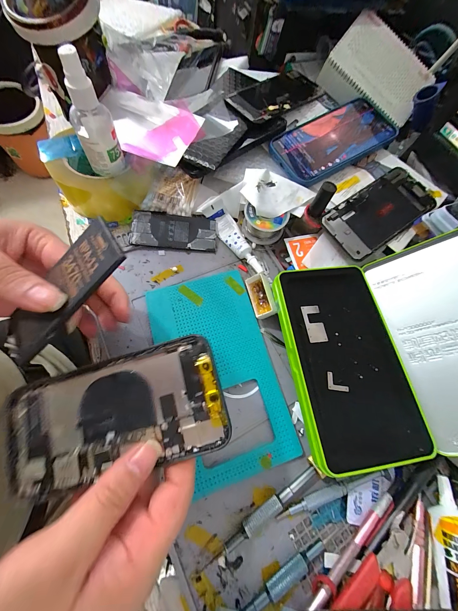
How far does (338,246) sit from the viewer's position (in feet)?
0.927

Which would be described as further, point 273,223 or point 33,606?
point 273,223

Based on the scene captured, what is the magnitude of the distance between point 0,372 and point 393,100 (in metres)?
0.632

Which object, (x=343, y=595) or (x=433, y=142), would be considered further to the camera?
(x=433, y=142)

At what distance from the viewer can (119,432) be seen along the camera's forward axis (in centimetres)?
15.8

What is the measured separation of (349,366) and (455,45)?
0.461 metres

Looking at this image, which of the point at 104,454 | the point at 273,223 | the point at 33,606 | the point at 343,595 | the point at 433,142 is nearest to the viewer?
the point at 33,606

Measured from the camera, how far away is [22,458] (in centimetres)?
15.8

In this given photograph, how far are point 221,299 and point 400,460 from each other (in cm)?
21.3

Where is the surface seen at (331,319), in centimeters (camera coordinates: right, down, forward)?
(10.9, 1.5, 24.6)

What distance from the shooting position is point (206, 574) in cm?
17.9

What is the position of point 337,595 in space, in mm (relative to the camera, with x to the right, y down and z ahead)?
(82, 220, 177)

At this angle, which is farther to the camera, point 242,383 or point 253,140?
point 253,140

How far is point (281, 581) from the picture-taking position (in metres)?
0.176

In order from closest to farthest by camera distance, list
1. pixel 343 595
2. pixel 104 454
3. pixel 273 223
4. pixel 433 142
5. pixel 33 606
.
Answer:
pixel 33 606
pixel 104 454
pixel 343 595
pixel 273 223
pixel 433 142

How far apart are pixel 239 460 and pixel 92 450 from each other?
12.1cm

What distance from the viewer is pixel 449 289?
0.748 feet

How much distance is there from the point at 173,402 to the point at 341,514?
7.32 inches

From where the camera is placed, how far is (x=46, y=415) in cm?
16.6

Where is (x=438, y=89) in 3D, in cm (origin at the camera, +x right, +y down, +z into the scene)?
(27.4, -28.1, 30.4)

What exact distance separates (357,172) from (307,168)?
0.231 feet

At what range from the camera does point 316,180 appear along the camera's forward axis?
0.968ft

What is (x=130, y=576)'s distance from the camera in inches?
4.45
